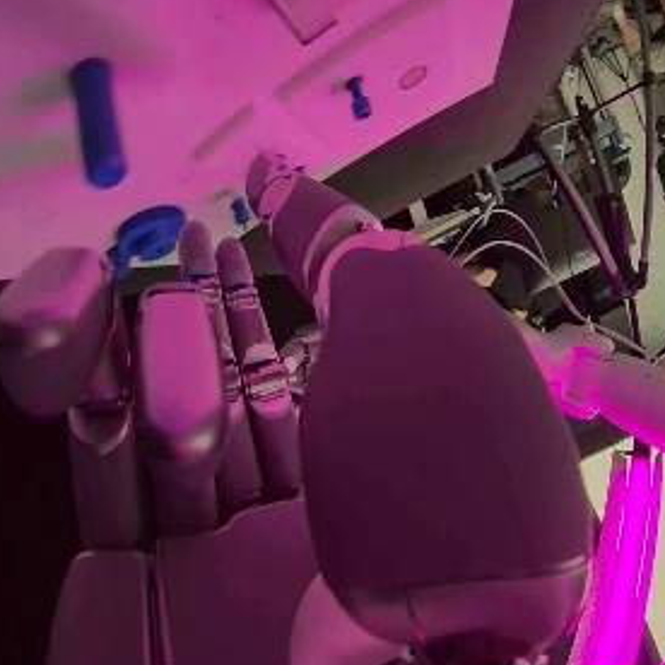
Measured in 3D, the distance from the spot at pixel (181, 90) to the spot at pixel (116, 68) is 4 centimetres.
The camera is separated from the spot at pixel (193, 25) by 10 centimetres.
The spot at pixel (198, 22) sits 10 centimetres from the camera.
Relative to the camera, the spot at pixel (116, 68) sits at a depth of 10 centimetres.
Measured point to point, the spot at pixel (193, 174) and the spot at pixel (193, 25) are 11 centimetres apart.
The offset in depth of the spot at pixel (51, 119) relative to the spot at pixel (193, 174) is -11 centimetres.
